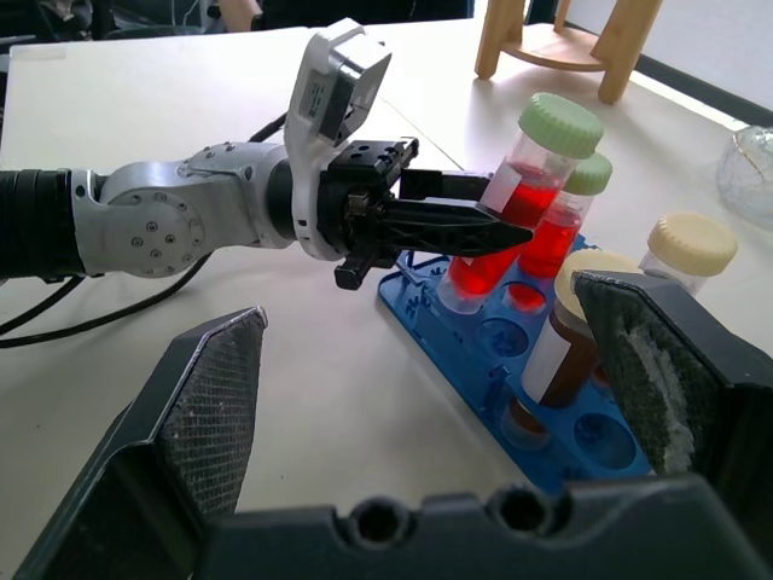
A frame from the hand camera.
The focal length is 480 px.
<question>To help a person at the camera spot the cream cap at column 689, row 241, should I tell them it's right or left of the green cap at column 557, row 123?</question>
<answer>right</answer>
<question>Pulling the cream cap at column 689, row 241 to centre it in the picture: is the trailing edge its right or left side?</question>
<answer>right</answer>
